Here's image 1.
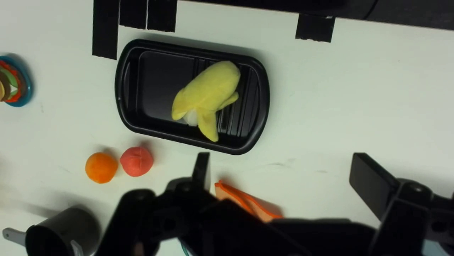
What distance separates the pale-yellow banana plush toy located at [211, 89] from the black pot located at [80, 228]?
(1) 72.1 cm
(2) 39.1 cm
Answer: 2
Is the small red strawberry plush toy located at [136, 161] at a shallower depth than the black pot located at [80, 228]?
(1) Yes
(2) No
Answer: 1
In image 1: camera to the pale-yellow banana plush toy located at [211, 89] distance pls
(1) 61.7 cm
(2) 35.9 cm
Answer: 2
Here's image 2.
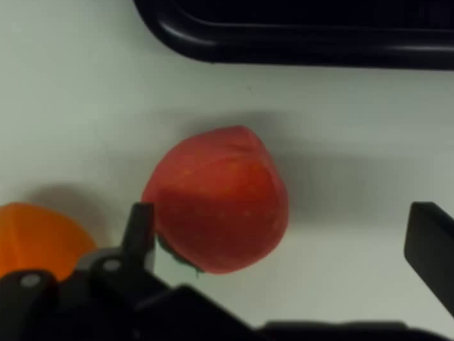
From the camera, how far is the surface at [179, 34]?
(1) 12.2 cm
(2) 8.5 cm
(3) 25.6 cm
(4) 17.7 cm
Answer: 4
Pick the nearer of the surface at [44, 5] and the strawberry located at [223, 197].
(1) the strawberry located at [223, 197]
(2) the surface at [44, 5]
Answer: 1
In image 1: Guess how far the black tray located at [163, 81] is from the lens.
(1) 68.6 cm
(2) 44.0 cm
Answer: 2
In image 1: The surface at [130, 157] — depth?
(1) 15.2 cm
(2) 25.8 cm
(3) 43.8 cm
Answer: 3
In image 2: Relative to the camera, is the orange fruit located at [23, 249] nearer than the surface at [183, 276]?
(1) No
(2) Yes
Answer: 2
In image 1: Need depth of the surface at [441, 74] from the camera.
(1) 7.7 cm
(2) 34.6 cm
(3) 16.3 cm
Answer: 2
